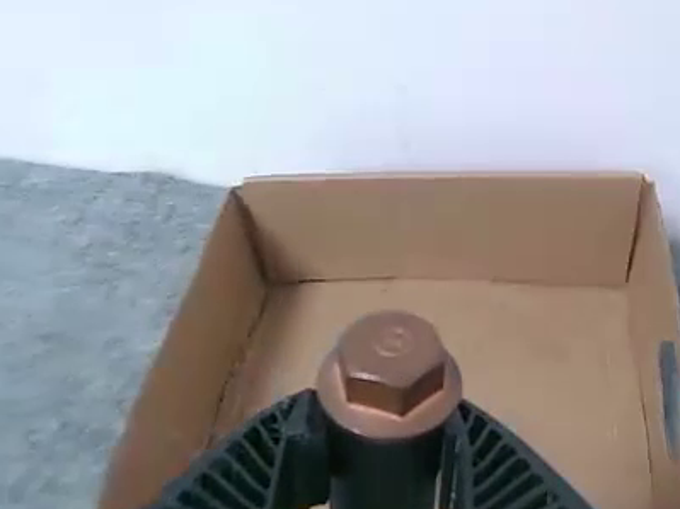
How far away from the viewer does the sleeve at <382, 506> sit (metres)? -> Roughly 0.120 m.
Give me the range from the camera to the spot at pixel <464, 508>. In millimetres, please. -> The spot at pixel <464, 508> sits about 100 mm away.
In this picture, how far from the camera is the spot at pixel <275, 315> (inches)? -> 15.2 in, roughly.
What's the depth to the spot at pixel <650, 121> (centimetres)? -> Approximately 35.5 cm.
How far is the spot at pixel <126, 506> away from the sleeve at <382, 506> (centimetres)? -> It's about 16.8 cm.
